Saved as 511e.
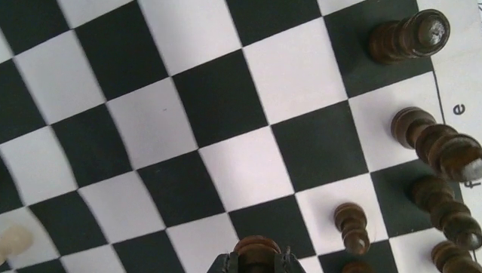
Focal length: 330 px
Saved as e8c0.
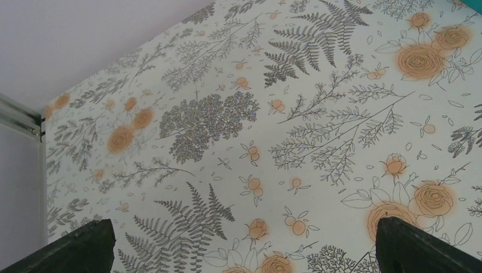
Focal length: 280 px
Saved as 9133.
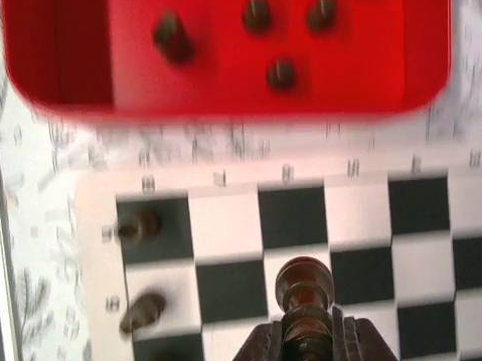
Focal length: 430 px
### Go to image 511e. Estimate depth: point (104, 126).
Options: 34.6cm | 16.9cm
16.9cm

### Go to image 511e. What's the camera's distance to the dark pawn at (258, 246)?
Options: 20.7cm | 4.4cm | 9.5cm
9.5cm

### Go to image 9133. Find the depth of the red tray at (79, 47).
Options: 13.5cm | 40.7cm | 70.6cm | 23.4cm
23.4cm

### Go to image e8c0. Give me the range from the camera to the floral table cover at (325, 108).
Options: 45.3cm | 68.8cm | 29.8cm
29.8cm

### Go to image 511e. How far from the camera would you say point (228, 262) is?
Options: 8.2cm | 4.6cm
8.2cm

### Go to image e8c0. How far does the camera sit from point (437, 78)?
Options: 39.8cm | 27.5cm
27.5cm

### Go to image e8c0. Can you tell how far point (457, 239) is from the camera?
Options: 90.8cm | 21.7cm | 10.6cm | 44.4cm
21.7cm

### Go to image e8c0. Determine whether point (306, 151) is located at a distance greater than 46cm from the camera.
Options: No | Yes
No

